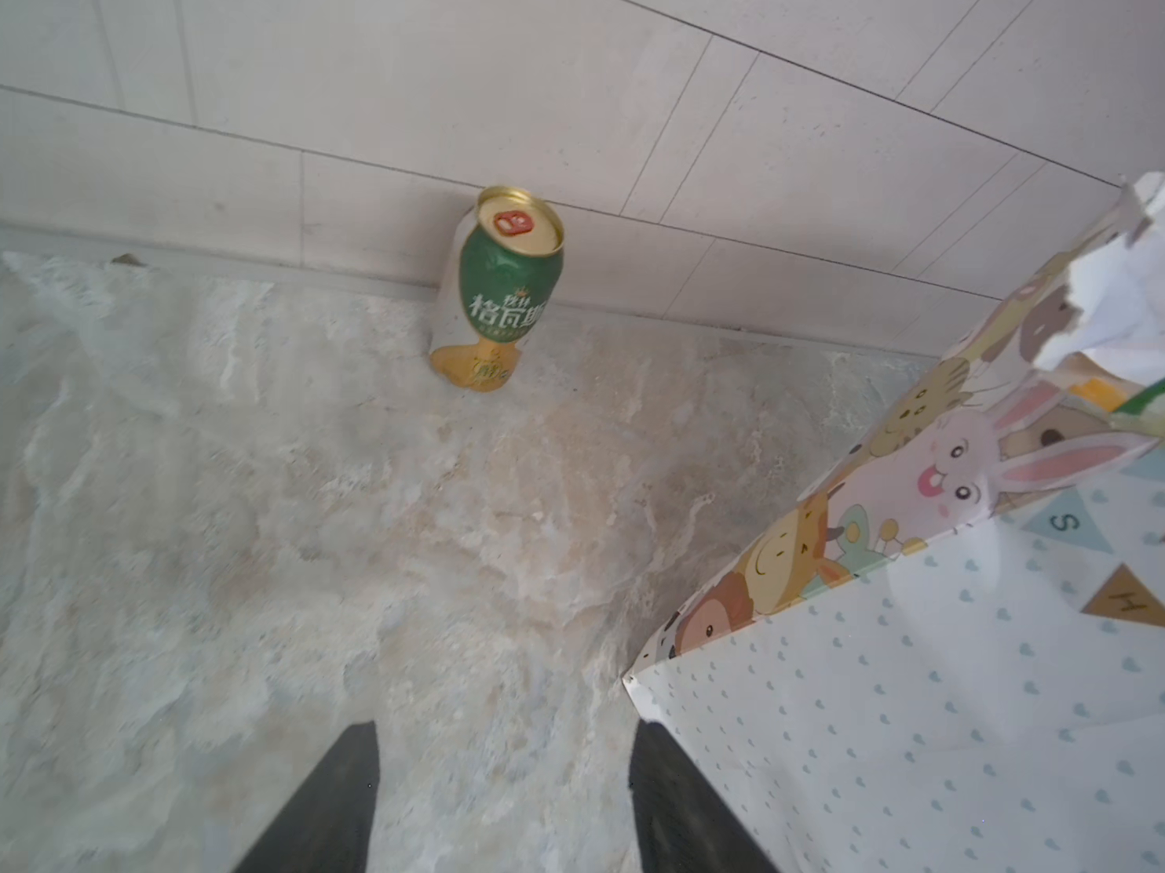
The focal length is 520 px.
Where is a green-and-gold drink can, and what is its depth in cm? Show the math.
Pixel: (502, 272)
Edge pixels: (446, 268), (543, 310)
Size in pixels = √((543 - 446)² + (310 - 268)²) = 106 px
Actual size ≈ 6.2 cm
Distance = focal length · actual size / size in pixels = 520 · 6.2 / 106 = 30.4 cm
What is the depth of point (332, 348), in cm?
35.5
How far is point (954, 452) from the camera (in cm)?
15.6
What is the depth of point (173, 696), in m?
0.24
